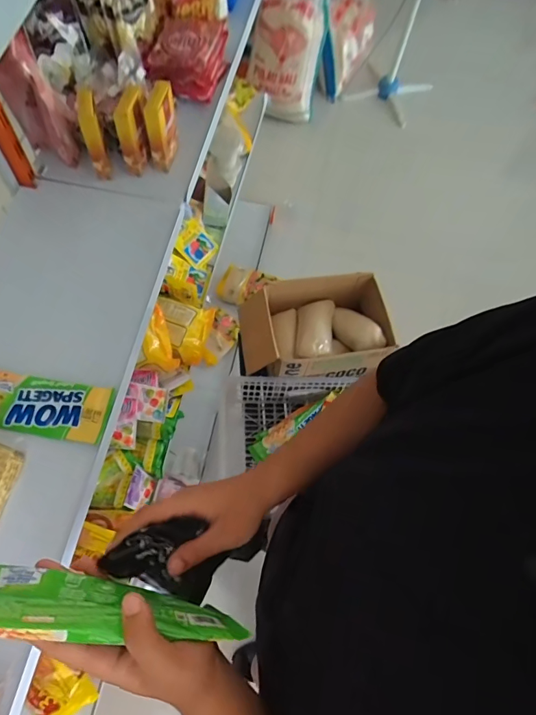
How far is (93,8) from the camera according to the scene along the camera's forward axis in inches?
30.36

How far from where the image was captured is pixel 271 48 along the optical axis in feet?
6.740

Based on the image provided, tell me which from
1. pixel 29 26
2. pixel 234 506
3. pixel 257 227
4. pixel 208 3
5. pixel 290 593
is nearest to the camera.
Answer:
pixel 234 506

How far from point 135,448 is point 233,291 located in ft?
2.789

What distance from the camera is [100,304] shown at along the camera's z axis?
79.8 centimetres

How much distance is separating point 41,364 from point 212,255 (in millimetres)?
519

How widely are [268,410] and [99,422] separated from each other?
583 millimetres

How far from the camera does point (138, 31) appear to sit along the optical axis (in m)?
0.801

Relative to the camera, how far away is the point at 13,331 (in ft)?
2.408

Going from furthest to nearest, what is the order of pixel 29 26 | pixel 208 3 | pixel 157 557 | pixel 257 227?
pixel 257 227 → pixel 208 3 → pixel 29 26 → pixel 157 557

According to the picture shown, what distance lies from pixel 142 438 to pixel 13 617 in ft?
2.057

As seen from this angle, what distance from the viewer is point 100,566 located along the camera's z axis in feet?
1.014

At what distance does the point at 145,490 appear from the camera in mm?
807

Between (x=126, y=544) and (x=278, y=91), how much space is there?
226.4 cm

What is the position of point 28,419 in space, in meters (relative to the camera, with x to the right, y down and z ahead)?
(-0.322, 0.085, 0.531)

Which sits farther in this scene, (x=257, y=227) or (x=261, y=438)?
(x=257, y=227)

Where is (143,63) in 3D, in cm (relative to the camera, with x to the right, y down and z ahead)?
(-23.3, -53.1, 82.9)

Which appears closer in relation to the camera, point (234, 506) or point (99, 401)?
point (234, 506)

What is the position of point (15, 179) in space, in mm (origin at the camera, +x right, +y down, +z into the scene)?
(-431, -297, 728)

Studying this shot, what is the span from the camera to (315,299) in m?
1.063

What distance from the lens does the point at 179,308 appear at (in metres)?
0.938

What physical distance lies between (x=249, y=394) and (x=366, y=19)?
2279mm

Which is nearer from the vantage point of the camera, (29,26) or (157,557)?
(157,557)
